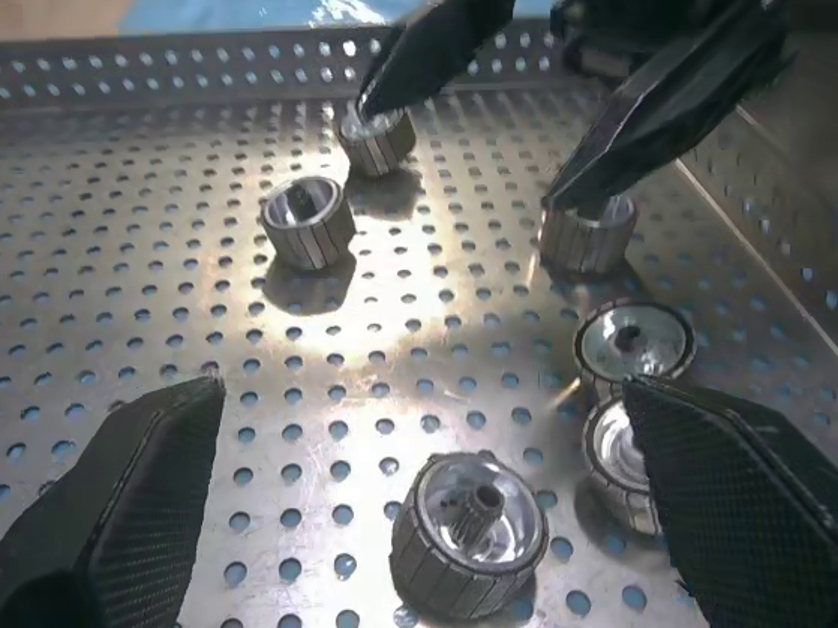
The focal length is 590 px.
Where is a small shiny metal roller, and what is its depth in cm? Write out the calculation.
Pixel: (377, 144)
Edges: (338, 137), (414, 146)
Size in pixels = √((414 − 338)² + (146 − 137)²) = 77 px
Actual size ≈ 3.7 cm
Distance from the camera = focal length × actual size ÷ size in pixels = 590 × 3.7 ÷ 77 = 28.4 cm
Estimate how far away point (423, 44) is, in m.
0.191
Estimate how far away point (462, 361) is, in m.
0.209
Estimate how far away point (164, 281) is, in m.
0.243
